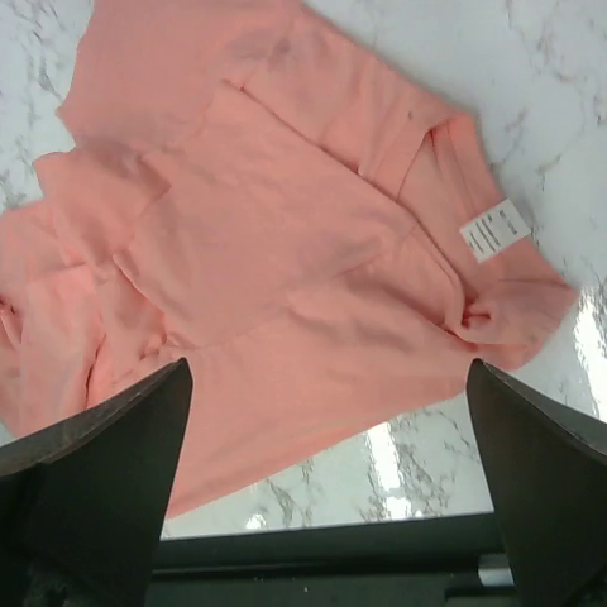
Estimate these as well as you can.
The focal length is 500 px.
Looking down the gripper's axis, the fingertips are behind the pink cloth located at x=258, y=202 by 0.22 meters.
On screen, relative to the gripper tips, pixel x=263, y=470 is lower.
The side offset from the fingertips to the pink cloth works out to 0.05 meters to the left.
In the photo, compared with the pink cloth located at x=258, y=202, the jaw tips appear lower.
